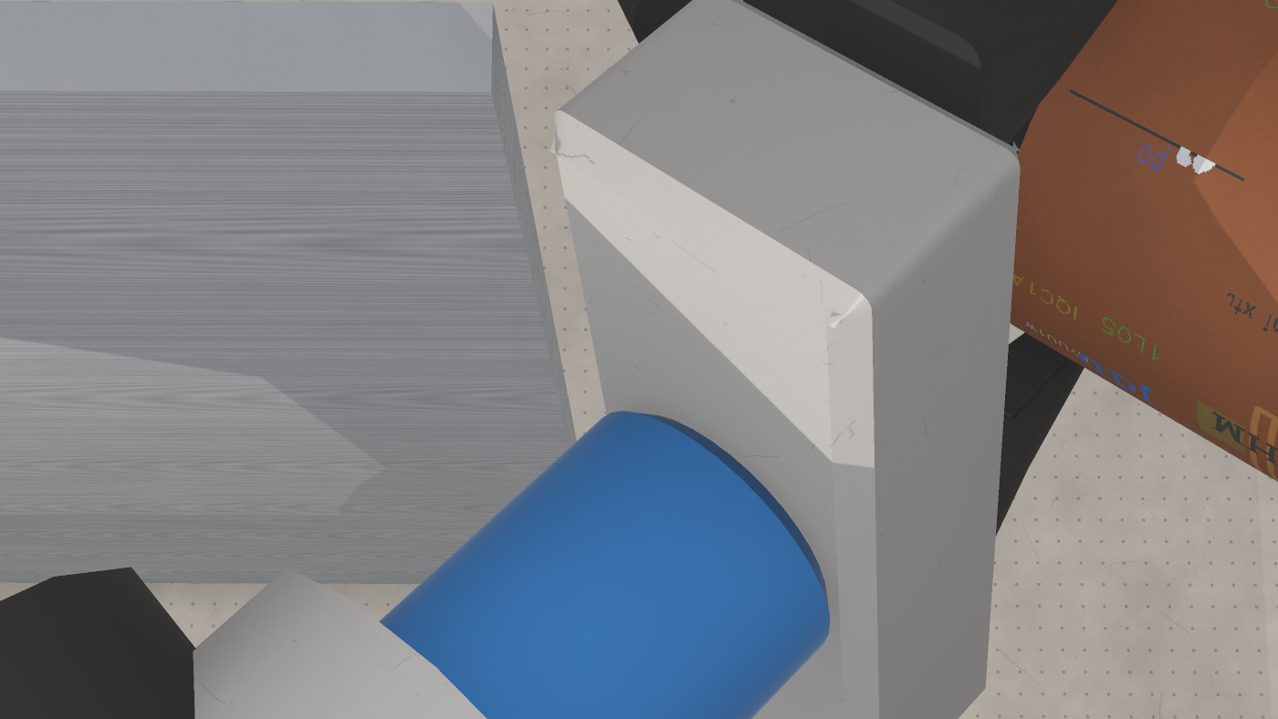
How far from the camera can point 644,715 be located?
0.916ft

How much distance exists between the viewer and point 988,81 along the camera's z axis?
275mm

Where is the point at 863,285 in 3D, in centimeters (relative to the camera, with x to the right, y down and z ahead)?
(2.8, -0.9, 24.9)

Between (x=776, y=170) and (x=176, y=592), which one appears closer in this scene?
(x=776, y=170)

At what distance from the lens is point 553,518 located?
0.290 meters

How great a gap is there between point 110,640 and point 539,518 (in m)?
0.065

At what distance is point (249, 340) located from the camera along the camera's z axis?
2.189ft

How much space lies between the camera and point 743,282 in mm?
259

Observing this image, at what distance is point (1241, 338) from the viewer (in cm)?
31.1

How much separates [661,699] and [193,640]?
1297 mm

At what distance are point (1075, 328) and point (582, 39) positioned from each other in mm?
1310

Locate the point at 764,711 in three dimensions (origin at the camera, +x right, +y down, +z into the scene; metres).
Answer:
(0.022, 0.062, 0.356)

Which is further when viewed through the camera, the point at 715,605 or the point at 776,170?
the point at 715,605

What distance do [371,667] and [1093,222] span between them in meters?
0.138

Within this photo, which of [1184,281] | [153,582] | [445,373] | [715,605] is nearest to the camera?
[715,605]

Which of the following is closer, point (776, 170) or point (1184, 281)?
point (776, 170)

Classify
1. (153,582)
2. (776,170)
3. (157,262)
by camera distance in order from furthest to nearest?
(153,582), (157,262), (776,170)

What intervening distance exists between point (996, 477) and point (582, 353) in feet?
4.120

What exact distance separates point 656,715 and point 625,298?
0.059m

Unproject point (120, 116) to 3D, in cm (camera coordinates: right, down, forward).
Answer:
(-11.3, -5.3, 43.9)

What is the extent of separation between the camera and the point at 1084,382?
5.123 feet

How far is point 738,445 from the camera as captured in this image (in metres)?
0.292

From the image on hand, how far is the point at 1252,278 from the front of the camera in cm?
30.6
